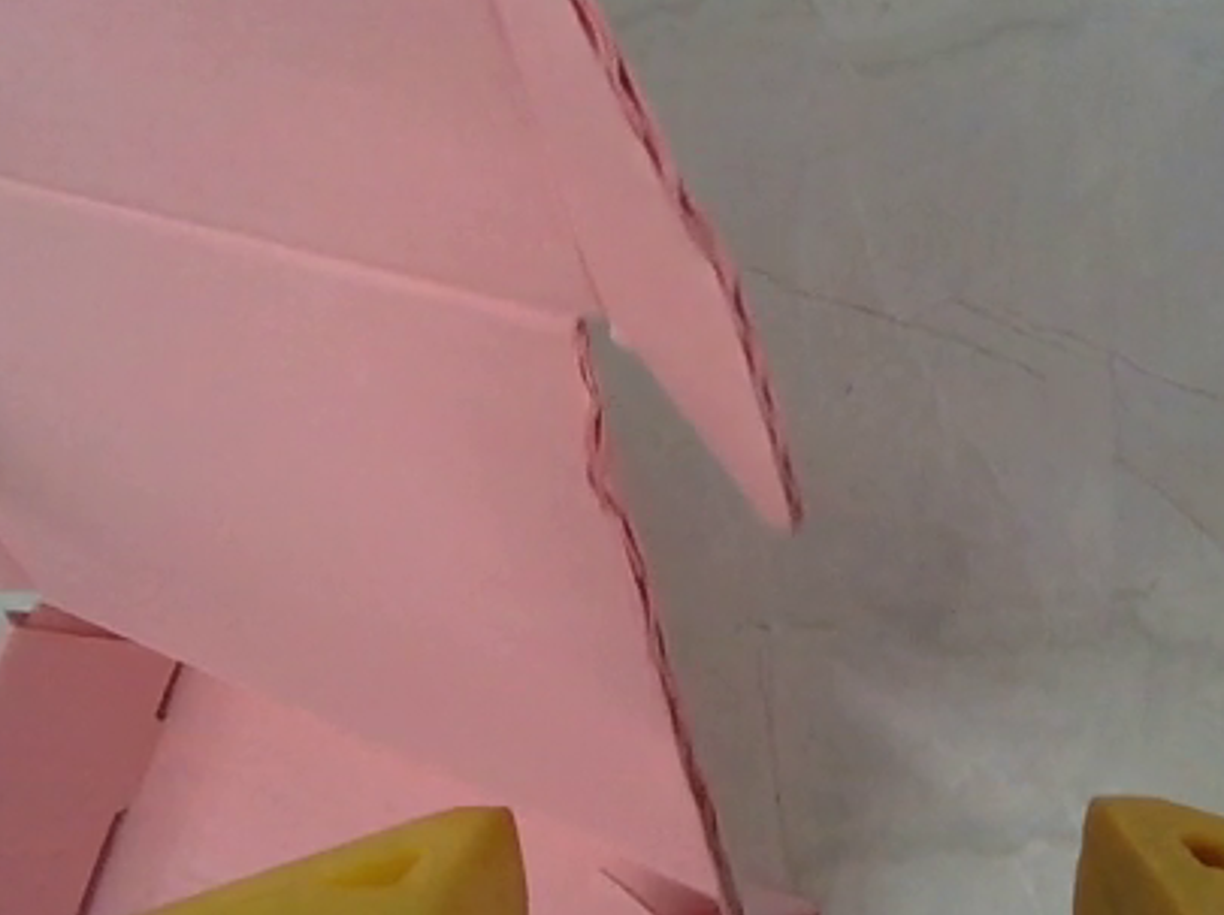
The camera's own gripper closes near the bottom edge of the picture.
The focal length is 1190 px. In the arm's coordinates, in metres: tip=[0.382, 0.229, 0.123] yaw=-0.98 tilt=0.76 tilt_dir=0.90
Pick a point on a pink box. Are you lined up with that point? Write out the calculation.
Pink box: pixel (252, 176)
Spot straight below the gripper: (982, 801)
Error right in the picture ~ -0.041 m
Error up in the picture ~ 0.057 m
Picture right, in the arm's axes = (cos(yaw), sin(yaw)) = (cos(-0.98), sin(-0.98)) = (0.557, -0.830)
Picture up, in the arm's axes = (-sin(yaw), cos(yaw)) = (0.830, 0.557)
Move = error right * picture right + error up * picture up = -0.041 * (0.557, -0.830) + 0.057 * (0.830, 0.557) = (0.024, 0.066) m
Goal = tip + move = (0.382, 0.229) + (0.024, 0.066) = (0.406, 0.295) m
Distance to move = sqrt(0.024**2 + 0.066**2) = 0.070 m
Lined up (within 0.02 m)? 0.070 >= 0.02, so no
